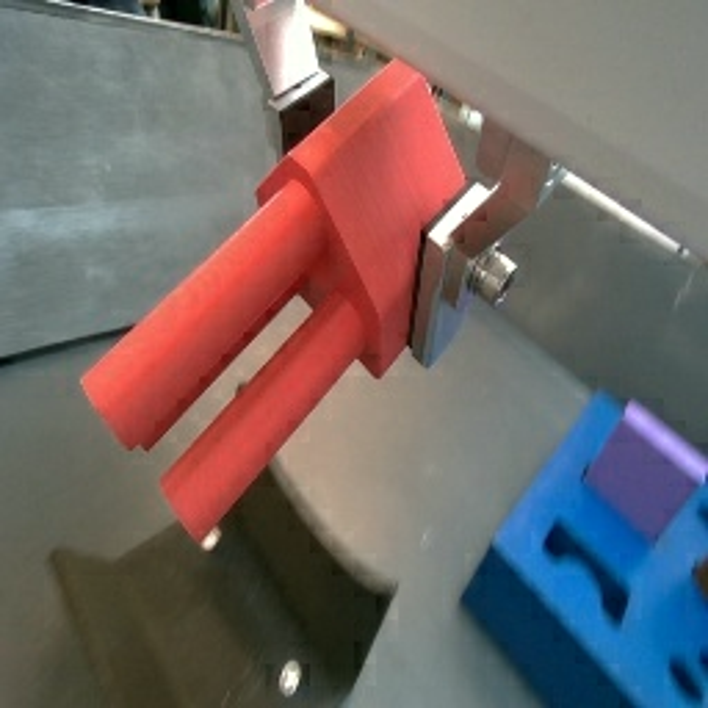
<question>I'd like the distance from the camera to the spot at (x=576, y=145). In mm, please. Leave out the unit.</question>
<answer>62</answer>
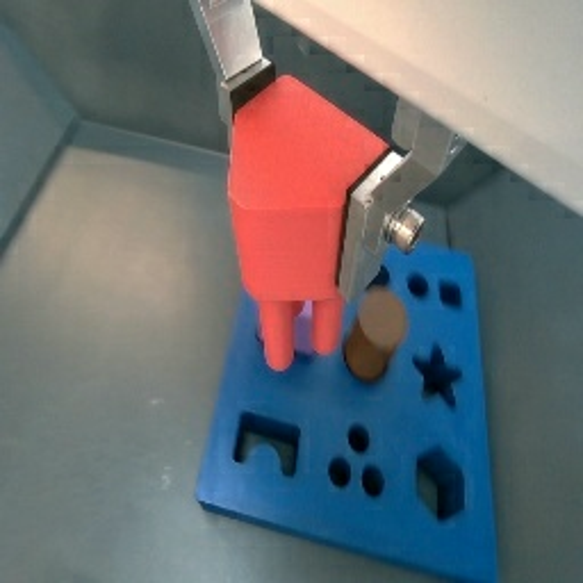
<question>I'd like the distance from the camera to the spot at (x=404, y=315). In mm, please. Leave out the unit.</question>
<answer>282</answer>
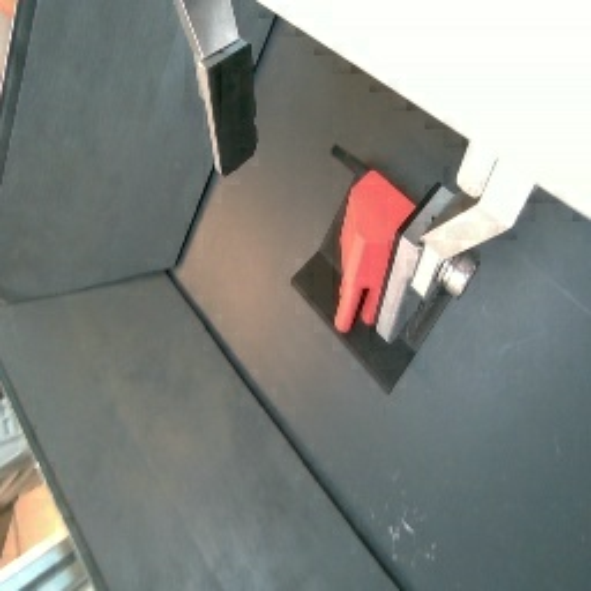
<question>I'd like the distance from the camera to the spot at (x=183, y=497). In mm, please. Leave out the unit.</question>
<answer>372</answer>
